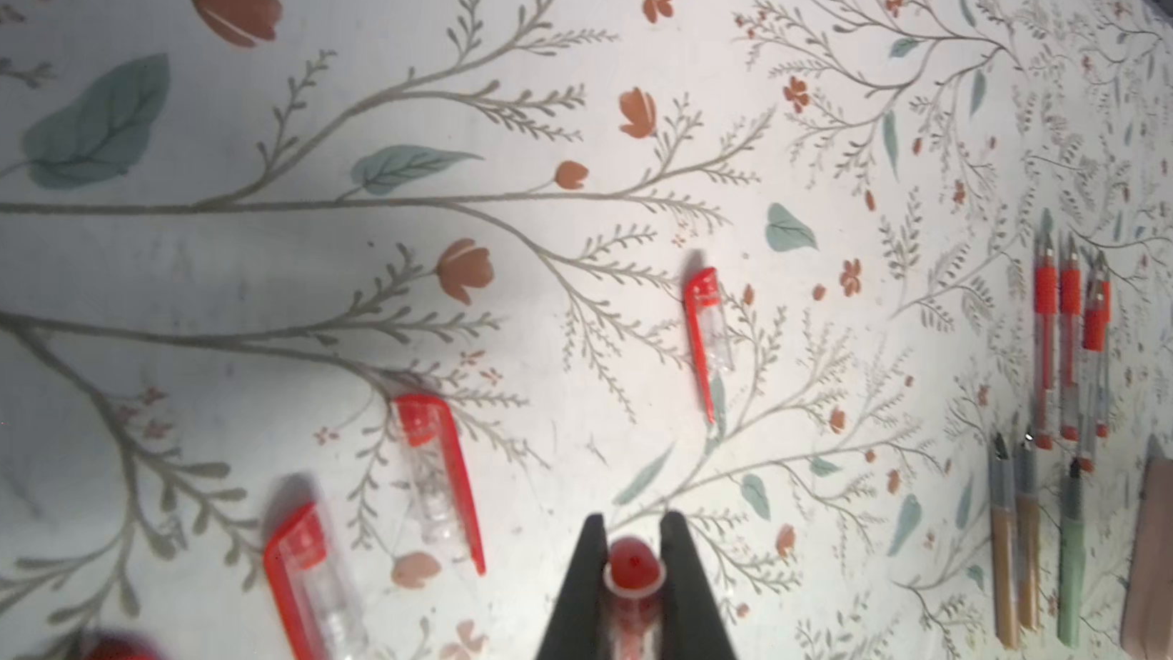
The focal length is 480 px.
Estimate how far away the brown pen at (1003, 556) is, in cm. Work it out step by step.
True size: about 12.4 cm
Endpoints: (999, 433), (1007, 648)
Apparent size = sqrt((1007 - 999)^2 + (648 - 433)^2) = 215 px
Distance = focal length * true size / apparent size = 480 * 12.4 / 215 = 27.7 cm
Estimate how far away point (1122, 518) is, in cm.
41.3
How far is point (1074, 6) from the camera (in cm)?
35.8
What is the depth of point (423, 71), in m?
0.13
